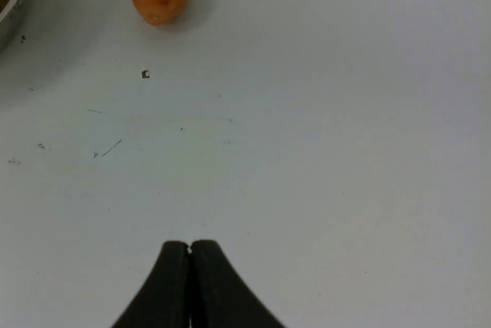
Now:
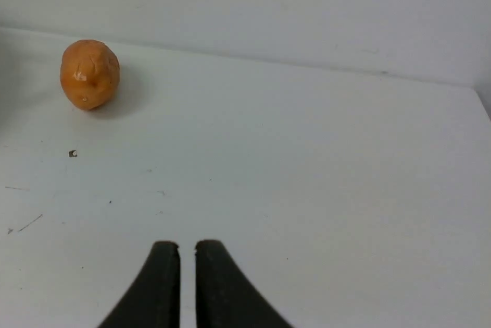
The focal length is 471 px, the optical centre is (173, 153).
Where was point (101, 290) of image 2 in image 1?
[174, 215]
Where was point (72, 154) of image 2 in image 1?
[144, 74]
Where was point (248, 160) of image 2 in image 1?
[318, 85]
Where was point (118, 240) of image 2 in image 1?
[188, 168]
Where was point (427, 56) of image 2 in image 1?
out of view
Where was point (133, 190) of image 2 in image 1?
[202, 116]
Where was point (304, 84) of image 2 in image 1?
out of view
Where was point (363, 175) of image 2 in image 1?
[435, 106]
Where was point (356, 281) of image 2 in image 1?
[405, 219]
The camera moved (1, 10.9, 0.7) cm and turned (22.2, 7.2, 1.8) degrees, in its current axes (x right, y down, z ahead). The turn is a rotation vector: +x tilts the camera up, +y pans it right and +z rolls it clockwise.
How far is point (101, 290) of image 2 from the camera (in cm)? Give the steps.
In image 1: (174, 215)
Lens distortion: small
Without the rotation = (174, 215) rotated by (-22.2, -7.2, -1.8) degrees = (115, 424)
Shift in y = 424 − 290 = 134 px
Pixels from centre = 424 − 153 = 271 px
Depth = (focal length × move down − pixels from centre × move ahead) ÷ shift = (471 × 10.9 − 271 × 0.7) ÷ 134 = (5133.9 − 189.7) ÷ 134 = 4944.2 ÷ 134 = 36.9 cm
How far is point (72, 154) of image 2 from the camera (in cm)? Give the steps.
In image 1: (144, 74)
Lens distortion: small
Without the rotation = (144, 74) rotated by (-22.2, -7.2, -1.8) degrees = (83, 261)
Shift in y = 261 − 154 = 107 px
Pixels from centre = 261 − 153 = 108 px
Depth = (focal length × move down − pixels from centre × move ahead) ÷ shift = (471 × 10.9 − 108 × 0.7) ÷ 107 = (5133.9 − 75.6) ÷ 107 = 5058.3 ÷ 107 = 47.3 cm
